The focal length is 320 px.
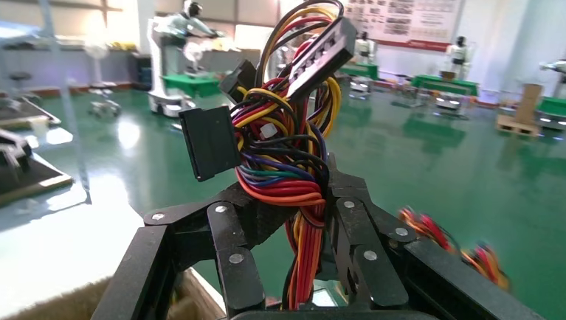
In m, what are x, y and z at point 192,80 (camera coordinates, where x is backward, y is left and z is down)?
(-3.710, 1.026, -0.916)

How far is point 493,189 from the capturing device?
2.938 meters

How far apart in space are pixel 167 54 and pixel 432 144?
3.636 meters

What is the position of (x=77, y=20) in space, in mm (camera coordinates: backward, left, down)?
(-4810, 3039, -2067)

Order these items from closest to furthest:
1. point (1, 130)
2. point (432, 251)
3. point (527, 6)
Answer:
point (432, 251), point (1, 130), point (527, 6)

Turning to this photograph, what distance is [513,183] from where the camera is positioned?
3035mm

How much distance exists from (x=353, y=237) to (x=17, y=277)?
1.117m

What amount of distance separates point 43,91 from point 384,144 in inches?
189.76

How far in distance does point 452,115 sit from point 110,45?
552.4 centimetres

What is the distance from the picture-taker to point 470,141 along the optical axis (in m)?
4.051

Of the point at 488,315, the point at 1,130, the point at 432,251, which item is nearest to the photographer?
the point at 488,315

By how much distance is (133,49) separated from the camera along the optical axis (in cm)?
524.9

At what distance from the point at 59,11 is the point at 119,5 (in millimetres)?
813

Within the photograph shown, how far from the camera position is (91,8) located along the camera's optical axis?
15.946ft

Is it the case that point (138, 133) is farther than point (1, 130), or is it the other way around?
point (138, 133)

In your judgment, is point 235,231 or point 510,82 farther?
point 510,82

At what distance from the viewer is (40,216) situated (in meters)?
1.589

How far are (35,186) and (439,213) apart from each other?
2.746 metres

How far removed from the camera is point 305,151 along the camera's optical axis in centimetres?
13.4

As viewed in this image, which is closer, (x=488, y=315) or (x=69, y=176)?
(x=488, y=315)

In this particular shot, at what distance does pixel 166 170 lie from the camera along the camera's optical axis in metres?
2.916

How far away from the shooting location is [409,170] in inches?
130.07

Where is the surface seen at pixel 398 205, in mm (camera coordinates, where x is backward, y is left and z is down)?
(-2696, -983, 385)
